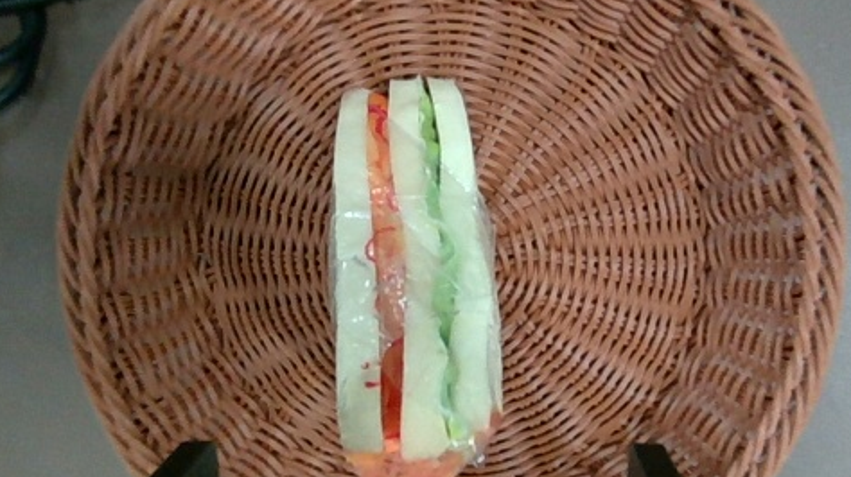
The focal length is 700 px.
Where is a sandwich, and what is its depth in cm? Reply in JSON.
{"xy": [413, 282], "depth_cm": 21.6}
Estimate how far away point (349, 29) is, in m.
0.291
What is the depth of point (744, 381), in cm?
27.0
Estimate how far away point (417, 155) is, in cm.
24.8
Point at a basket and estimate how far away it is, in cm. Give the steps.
Location: (674, 99)
Endpoints: (75, 150), (831, 345)
Size in pixels = √((831 − 75)² + (345 − 150)²) = 781 px
Real size ≈ 28.9 cm
Distance from the camera = focal length × real size ÷ size in pixels = 700 × 28.9 ÷ 781 = 25.9 cm
